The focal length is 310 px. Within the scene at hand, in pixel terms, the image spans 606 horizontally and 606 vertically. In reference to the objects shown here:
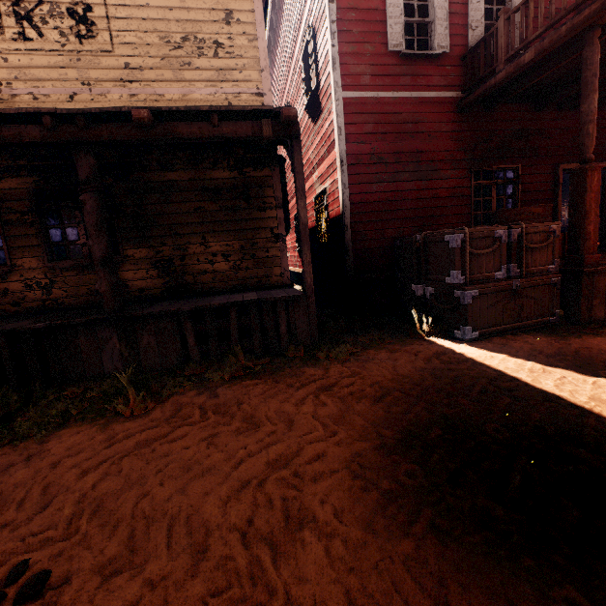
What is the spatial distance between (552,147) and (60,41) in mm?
11114

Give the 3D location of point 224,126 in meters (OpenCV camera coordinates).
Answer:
(-1.13, -2.55, 4.46)

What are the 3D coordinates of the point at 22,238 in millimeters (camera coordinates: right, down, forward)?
(-5391, -1242, 5966)

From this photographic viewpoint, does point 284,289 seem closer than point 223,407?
No

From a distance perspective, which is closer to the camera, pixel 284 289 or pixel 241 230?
pixel 284 289

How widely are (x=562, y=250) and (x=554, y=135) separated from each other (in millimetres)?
3313

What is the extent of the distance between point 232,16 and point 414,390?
25.0 ft

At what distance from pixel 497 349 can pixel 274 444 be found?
363 centimetres

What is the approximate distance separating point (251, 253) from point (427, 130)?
16.6 ft

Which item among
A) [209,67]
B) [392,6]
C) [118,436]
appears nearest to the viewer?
[118,436]

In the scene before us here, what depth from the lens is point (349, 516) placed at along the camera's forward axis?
194cm

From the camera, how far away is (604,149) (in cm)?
823

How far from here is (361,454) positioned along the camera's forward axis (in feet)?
8.33

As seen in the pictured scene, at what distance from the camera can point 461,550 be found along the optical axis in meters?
1.68

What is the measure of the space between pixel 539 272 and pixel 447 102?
4.66 meters

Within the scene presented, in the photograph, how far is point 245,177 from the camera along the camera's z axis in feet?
21.5

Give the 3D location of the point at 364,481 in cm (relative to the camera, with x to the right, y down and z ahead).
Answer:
(44, 129, 222)

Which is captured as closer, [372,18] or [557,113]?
[372,18]

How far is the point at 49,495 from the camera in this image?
2.42 m

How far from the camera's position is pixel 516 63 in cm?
570

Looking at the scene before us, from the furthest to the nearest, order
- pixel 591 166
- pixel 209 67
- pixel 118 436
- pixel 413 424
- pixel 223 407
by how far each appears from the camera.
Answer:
pixel 209 67 > pixel 591 166 > pixel 223 407 > pixel 118 436 > pixel 413 424

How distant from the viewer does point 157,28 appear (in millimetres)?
5900

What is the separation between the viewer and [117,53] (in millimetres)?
5837
